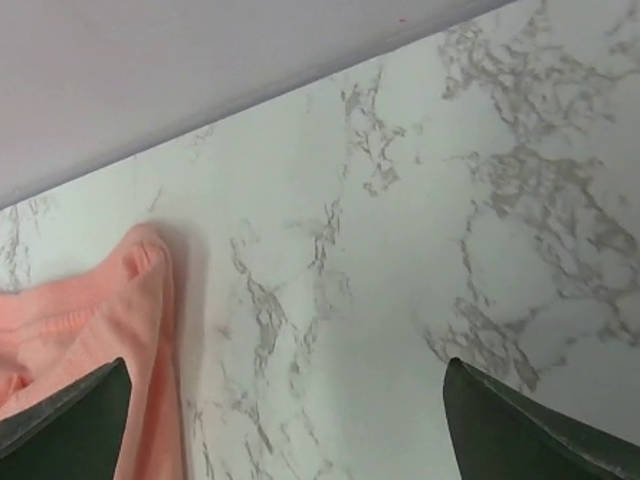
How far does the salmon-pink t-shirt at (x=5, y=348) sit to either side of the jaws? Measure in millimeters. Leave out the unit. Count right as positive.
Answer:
-145
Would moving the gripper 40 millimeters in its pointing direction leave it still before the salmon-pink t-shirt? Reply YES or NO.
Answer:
YES
